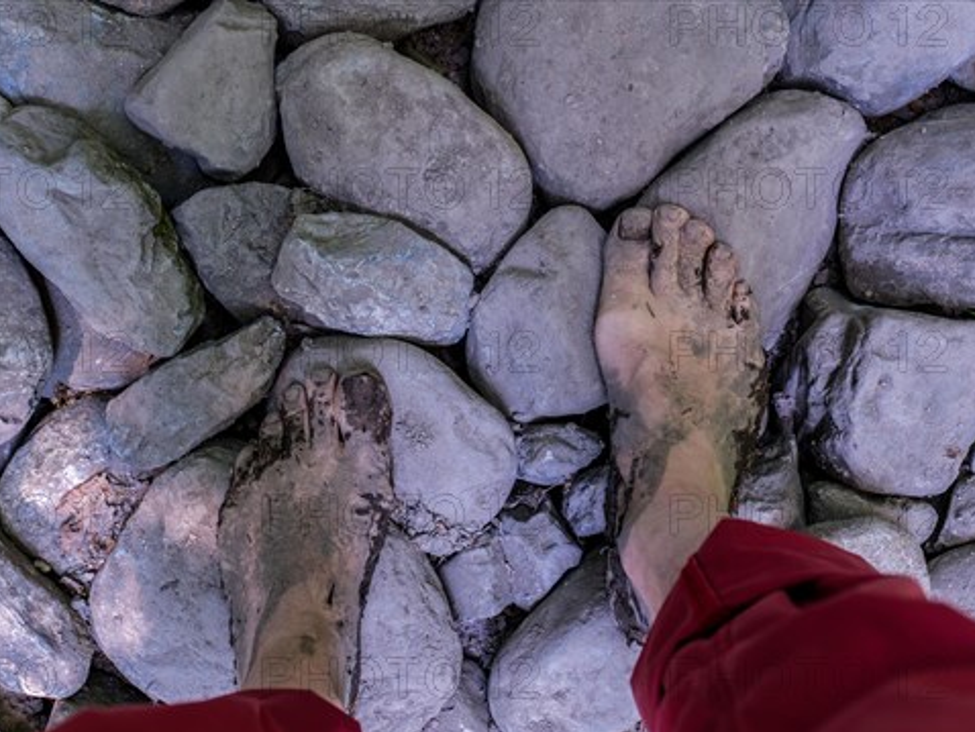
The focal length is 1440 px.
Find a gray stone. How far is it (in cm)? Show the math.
Position in the image: (170, 586)
Edges: (160, 700), (186, 457)
Apparent size = sqrt((186 - 160)^2 + (700 - 457)^2) = 244 px
True size ≈ 14.0 cm
Depth = focal length * true size / apparent size = 1440 * 14.0 / 244 = 82.6 cm
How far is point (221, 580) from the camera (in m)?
0.825
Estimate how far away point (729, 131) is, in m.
0.805
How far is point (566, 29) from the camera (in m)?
0.788
